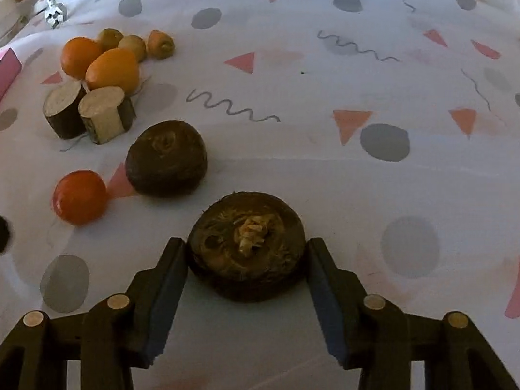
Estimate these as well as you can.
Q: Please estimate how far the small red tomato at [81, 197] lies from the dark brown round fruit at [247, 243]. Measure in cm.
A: That's roughly 8.8 centimeters.
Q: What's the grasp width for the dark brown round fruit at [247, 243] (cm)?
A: It's about 4.4 centimeters across.
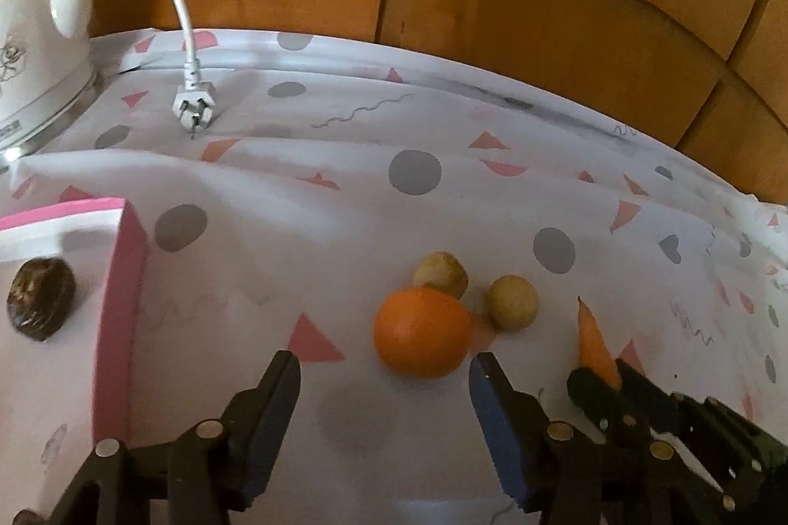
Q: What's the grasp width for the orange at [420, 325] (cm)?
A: It's about 3.8 centimeters across.
